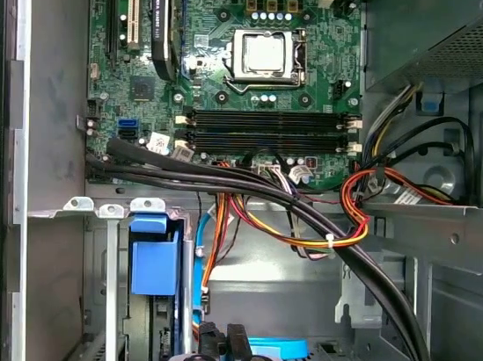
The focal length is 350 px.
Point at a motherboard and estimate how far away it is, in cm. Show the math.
Pixel: (235, 75)
Edge pixels: (88, 87), (359, 87)
Span in the image = 359 - 88 = 271 px
True span ≈ 24.3 cm
Depth = focal length · true span / span in the image = 350 · 24.3 / 271 = 31.4 cm
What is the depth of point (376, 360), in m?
0.278
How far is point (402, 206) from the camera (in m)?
0.235
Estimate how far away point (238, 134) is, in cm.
30.6
